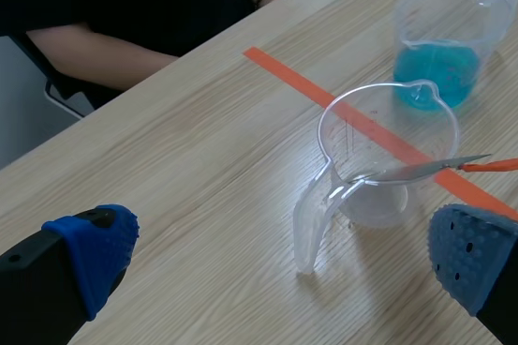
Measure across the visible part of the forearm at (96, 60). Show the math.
Real size ≈ 7.8 cm
Edges: (89, 81), (105, 35)
Apparent size = sqrt((105 - 89)^2 + (81 - 35)^2) = 49 px
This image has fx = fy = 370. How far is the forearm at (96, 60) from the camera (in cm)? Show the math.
Depth = focal length * real size / apparent size = 370 * 7.8 / 49 = 58.9 cm
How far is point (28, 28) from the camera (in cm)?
54.9
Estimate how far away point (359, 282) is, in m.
0.289
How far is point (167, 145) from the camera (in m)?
0.407
